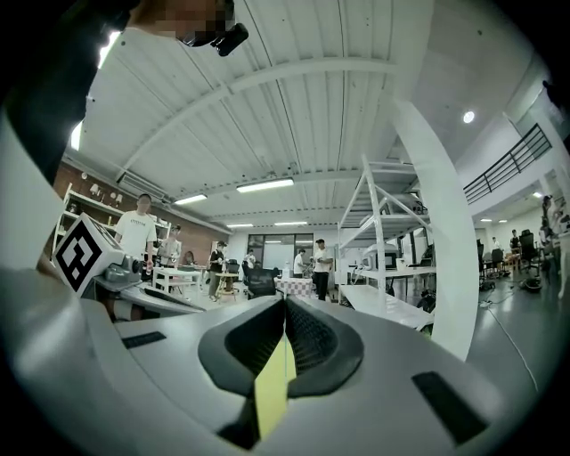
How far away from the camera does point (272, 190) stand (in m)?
3.364

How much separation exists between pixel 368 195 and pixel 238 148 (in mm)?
2116

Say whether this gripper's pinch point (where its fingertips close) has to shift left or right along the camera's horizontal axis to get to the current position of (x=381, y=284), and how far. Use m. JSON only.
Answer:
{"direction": "right", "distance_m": 0.637}

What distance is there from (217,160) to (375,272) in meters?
2.908

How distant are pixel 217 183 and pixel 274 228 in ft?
8.277

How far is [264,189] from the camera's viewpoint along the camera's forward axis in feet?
10.902

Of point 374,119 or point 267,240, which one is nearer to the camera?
point 374,119

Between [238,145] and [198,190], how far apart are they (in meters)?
2.115

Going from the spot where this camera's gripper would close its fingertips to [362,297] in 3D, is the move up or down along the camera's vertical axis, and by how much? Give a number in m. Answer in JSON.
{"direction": "down", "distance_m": 0.898}

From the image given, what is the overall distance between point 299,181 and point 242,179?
51.57 inches

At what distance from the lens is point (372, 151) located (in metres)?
1.772

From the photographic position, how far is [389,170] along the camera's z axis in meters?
0.938

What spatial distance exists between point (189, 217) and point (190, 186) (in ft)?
5.797

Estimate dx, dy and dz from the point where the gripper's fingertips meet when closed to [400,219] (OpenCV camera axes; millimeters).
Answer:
(908, -120, 761)

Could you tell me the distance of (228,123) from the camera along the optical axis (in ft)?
5.070

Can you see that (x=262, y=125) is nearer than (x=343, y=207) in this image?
Yes

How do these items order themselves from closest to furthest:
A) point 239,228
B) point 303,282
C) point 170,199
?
point 303,282
point 170,199
point 239,228

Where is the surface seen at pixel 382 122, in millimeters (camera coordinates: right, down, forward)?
(1225, -1337, 1216)

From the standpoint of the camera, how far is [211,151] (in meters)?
2.040

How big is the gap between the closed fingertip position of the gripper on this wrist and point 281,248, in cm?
471.6

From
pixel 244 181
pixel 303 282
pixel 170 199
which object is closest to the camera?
pixel 303 282

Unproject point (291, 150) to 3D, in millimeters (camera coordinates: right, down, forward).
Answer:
(102, -1307, 2066)

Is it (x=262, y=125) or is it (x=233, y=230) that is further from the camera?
(x=233, y=230)

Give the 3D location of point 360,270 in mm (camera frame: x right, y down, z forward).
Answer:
(752, 427, 1221)

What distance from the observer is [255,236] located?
16.145 ft

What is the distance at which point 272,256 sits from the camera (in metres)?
4.737

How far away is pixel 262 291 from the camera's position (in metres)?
2.028
